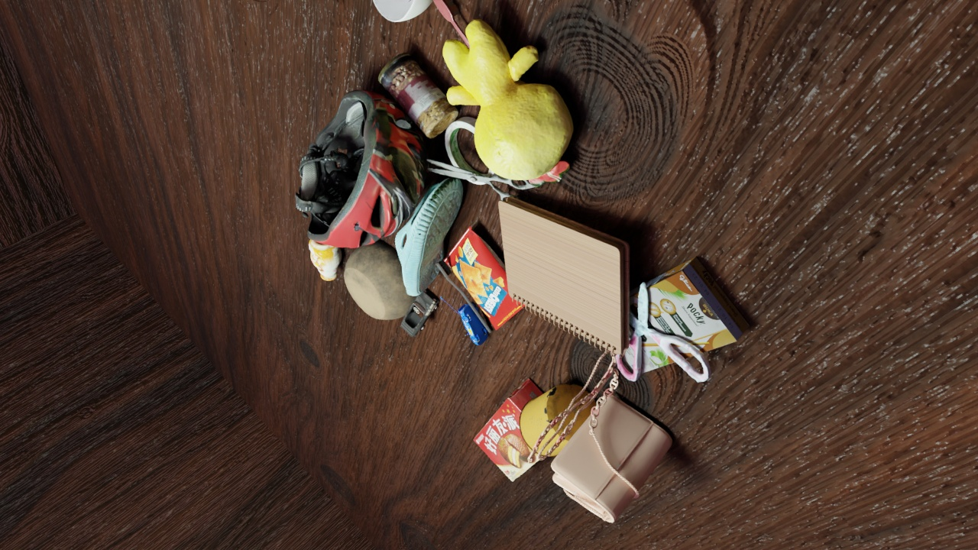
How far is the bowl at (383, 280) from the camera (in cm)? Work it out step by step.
Endpoints: (361, 247), (391, 320)
Real span ≈ 15.0 cm
Apparent span = sqrt((391 - 361)^2 + (320 - 247)^2) = 79 px
Focal length ≈ 700 px
Depth = focal length * real span / apparent span = 700 * 15.0 / 79 = 132.9 cm
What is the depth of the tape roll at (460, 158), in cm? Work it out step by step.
Endpoints: (470, 116), (491, 180)
Real span ≈ 9.2 cm
Apparent span = sqrt((491 - 470)^2 + (180 - 116)^2) = 67 px
Depth = focal length * real span / apparent span = 700 * 9.2 / 67 = 96.1 cm
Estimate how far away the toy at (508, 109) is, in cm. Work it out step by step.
Endpoints: (469, 22), (551, 171)
Real span ≈ 19.9 cm
Apparent span = sqrt((551 - 469)^2 + (171 - 22)^2) = 170 px
Depth = focal length * real span / apparent span = 700 * 19.9 / 170 = 81.9 cm
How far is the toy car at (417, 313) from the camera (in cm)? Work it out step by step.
Endpoints: (433, 293), (405, 331)
Real span ≈ 8.7 cm
Apparent span = sqrt((433 - 405)^2 + (331 - 293)^2) = 47 px
Depth = focal length * real span / apparent span = 700 * 8.7 / 47 = 129.6 cm
